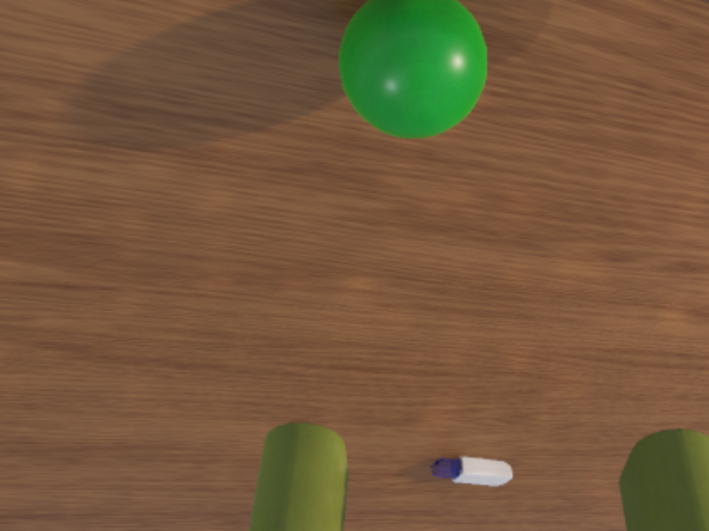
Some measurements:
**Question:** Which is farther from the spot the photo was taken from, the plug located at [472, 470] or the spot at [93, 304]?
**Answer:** the plug located at [472, 470]

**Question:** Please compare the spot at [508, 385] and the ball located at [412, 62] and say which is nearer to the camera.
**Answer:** the ball located at [412, 62]

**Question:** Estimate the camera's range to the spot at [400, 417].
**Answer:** roughly 42.2cm

